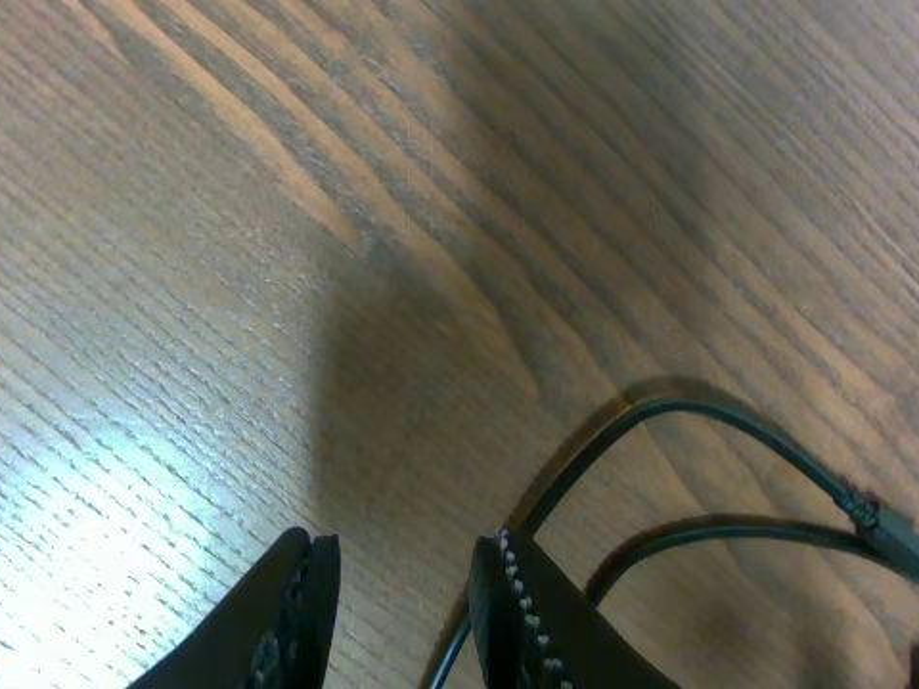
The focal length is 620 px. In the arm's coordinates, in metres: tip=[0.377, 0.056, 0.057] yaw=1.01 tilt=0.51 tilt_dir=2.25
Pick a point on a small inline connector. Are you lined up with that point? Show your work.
Small inline connector: at (879, 517)
Where the gripper would land: (355, 480)
Error right in the picture ≈ 0.160 m
Error up in the picture ≈ -0.014 m
Picture right, in the arm's axes = (cos(yaw), sin(yaw)) = (cos(1.01), sin(1.01)) = (0.532, 0.847)
Picture up, in the arm's axes = (-sin(yaw), cos(yaw)) = (-0.847, 0.532)
Move = error right × picture right + error up × picture up = 0.160 × (0.532, 0.847) + (-0.014) × (-0.847, 0.532) = (0.097, 0.128) m
Goal = tip + move = (0.377, 0.056) + (0.097, 0.128) = (0.474, 0.184) m
Distance to move = √(0.097² + 0.128²) = 0.161 m
Lined up (within 0.02 m)? 0.161 ≥ 0.02, so no
